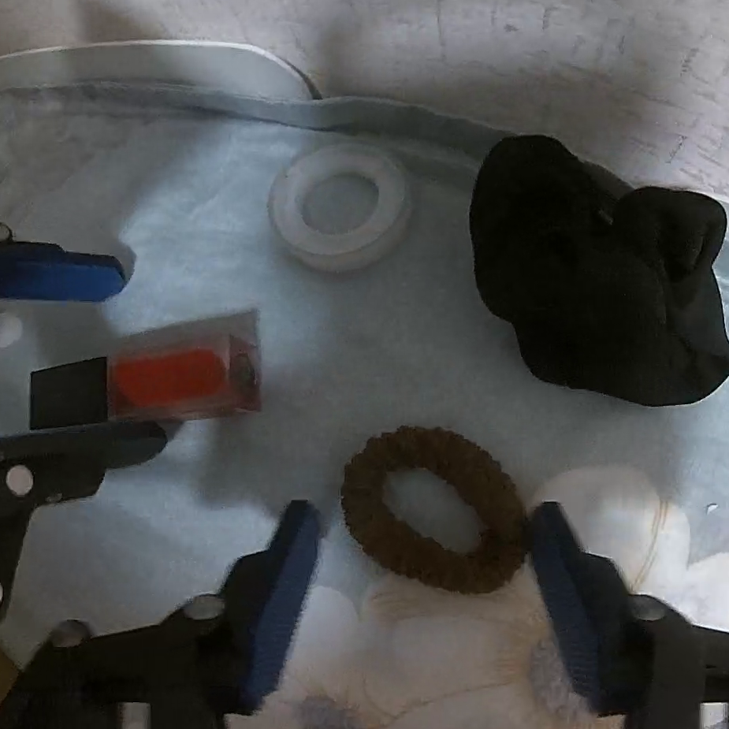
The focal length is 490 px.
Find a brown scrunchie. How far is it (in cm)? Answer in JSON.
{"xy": [440, 451], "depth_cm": 13.0}
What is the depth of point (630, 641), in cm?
6.6
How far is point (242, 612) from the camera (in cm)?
7.2
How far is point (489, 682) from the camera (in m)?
0.125
